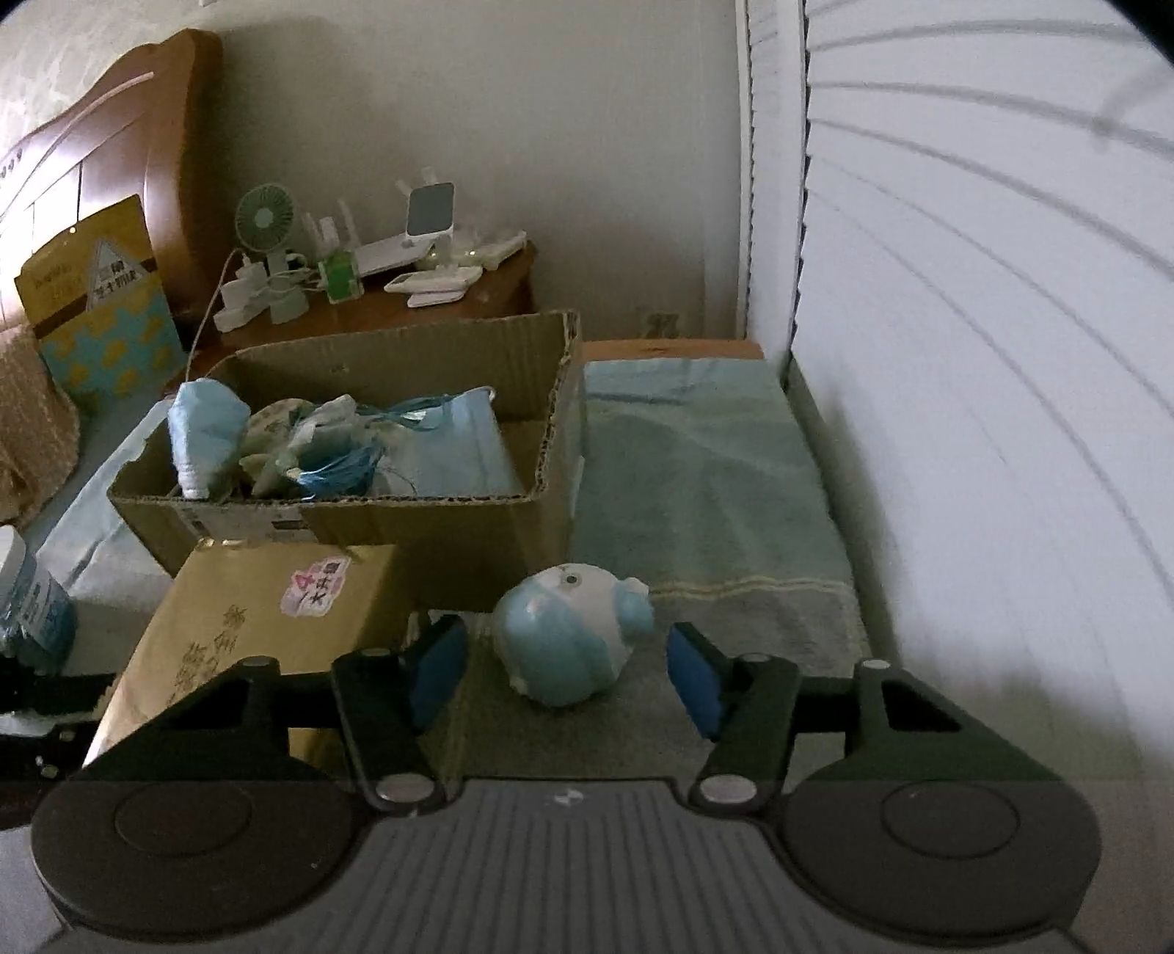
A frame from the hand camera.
1. How far from the camera would you say the teal towel is?
259 mm.
2. How far from the camera would you say the blue-and-white plush is?
160 mm.
3. How far from the camera would you say the white shutter door is?
150 mm.
4. Estimate the blue-and-white plush's real width, not how big it looks in the image.
52 mm.
